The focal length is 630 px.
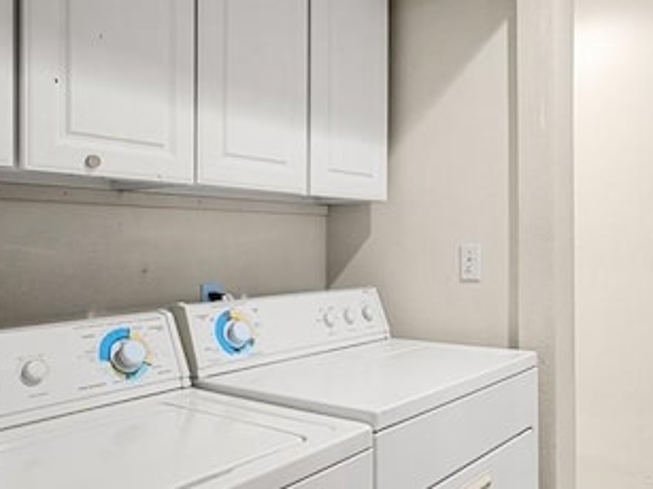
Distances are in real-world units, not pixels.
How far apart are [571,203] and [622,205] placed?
97 centimetres

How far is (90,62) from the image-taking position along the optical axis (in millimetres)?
1335

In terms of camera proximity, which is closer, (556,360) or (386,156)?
(556,360)

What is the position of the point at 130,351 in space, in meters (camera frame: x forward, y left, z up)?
(1.41, 0.40, -0.22)

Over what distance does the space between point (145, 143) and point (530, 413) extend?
118 cm

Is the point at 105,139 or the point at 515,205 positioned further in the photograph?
the point at 515,205

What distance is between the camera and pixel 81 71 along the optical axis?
132cm

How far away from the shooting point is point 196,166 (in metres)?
1.53

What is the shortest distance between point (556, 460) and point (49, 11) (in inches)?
64.6

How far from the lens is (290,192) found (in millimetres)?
1755

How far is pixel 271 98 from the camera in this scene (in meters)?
1.69

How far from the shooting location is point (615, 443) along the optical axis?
268cm

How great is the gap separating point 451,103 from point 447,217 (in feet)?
1.19

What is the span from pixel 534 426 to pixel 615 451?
1294 millimetres

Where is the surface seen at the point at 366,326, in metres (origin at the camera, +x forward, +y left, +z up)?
(1.97, -0.14, -0.25)

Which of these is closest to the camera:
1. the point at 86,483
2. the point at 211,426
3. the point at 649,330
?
the point at 86,483

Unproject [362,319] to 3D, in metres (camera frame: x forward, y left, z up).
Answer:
(1.97, -0.12, -0.23)

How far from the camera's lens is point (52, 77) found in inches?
50.5

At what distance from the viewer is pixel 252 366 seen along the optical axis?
5.33 ft

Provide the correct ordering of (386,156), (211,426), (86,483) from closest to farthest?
1. (86,483)
2. (211,426)
3. (386,156)

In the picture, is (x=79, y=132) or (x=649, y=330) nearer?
(x=79, y=132)

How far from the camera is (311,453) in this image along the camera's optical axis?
1033 mm

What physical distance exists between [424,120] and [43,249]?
44.7 inches
